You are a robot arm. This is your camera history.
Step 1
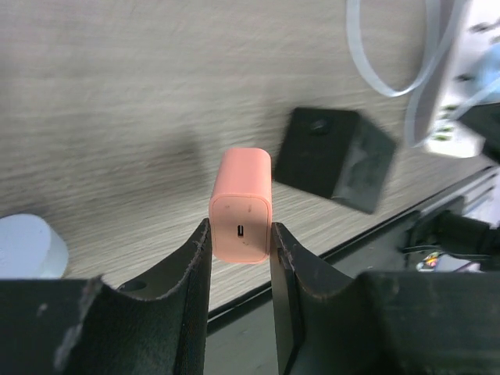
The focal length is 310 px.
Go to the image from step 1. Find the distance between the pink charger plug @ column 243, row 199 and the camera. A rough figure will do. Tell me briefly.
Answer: 13cm, roughly.
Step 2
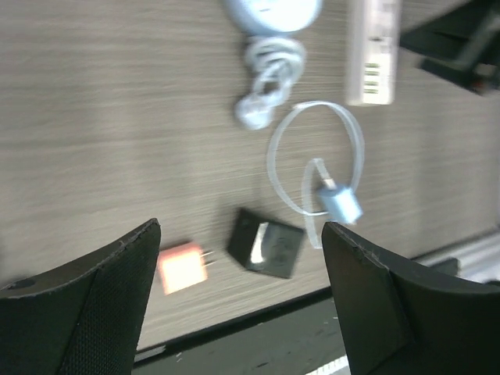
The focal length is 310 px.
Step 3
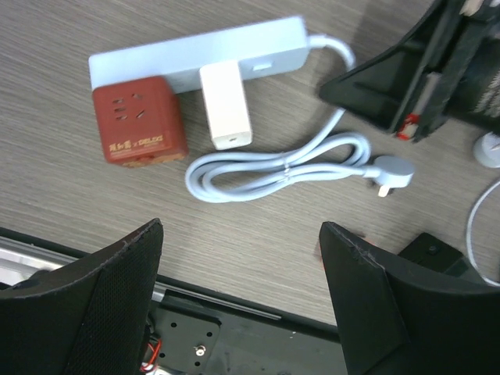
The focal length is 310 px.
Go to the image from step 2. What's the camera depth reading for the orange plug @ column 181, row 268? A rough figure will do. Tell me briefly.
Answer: Roughly 31cm from the viewpoint.
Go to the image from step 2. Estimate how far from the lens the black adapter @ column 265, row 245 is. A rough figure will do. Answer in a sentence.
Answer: The depth is 31cm.
